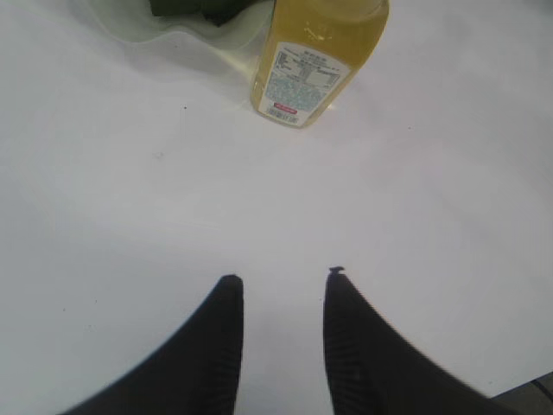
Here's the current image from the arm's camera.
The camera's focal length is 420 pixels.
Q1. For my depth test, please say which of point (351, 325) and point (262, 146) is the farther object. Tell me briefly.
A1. That's point (262, 146).

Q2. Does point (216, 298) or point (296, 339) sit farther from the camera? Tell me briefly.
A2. Point (296, 339).

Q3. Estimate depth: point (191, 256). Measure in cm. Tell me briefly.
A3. Looks like 32.2 cm.

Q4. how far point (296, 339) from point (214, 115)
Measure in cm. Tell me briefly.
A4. approx 18.7 cm

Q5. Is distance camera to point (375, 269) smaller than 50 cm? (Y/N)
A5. Y

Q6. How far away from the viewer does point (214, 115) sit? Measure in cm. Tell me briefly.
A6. Point (214, 115) sits about 33.9 cm away.

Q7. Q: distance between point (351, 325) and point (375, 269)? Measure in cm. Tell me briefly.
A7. About 26.9 cm.

